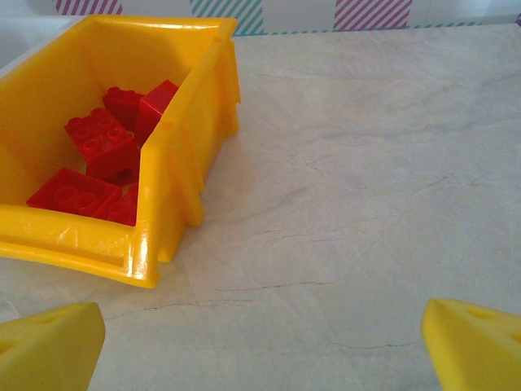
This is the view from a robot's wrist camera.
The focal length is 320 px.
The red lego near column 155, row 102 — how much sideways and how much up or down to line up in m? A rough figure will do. 0.07 metres left / 0.03 metres up
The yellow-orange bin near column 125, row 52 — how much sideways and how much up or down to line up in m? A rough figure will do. 0.11 metres left / 0.06 metres up
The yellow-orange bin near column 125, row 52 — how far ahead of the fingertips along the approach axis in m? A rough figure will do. Roughly 0.21 metres
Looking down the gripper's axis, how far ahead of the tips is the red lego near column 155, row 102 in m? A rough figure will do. Roughly 0.16 metres
